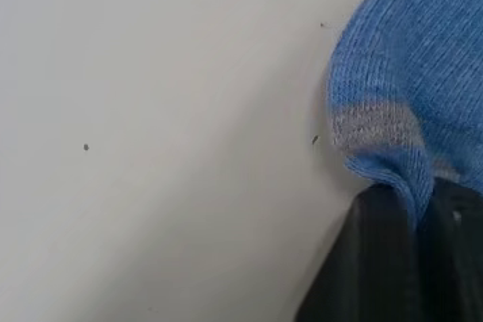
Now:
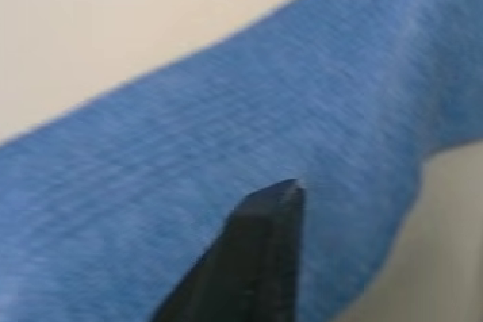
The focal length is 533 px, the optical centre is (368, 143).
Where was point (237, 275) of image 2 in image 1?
on the gripper
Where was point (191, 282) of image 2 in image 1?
on the gripper
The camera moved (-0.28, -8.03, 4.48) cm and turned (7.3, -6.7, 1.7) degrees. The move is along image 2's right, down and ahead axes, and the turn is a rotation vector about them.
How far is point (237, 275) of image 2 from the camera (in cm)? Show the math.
In image 1: it moves with the camera, so can't triangulate
Depth by eye ≈ 6.6 cm
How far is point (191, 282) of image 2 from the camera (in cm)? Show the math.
In image 1: it moves with the camera, so can't triangulate
Depth by eye ≈ 6.9 cm
